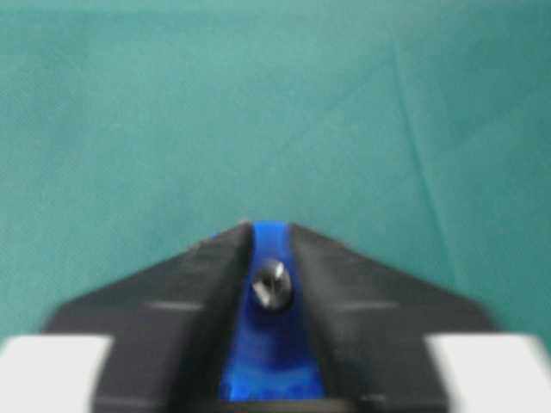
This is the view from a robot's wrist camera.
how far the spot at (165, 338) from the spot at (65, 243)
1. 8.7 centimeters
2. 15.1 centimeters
2

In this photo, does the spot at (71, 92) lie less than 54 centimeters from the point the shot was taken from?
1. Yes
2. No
1

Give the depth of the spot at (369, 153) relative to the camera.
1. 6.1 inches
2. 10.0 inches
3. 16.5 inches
2

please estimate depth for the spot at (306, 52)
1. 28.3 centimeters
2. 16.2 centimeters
1

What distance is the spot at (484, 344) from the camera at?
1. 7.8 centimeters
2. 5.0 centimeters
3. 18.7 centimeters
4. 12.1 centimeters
1

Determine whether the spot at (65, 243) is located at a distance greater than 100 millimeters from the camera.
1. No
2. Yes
2

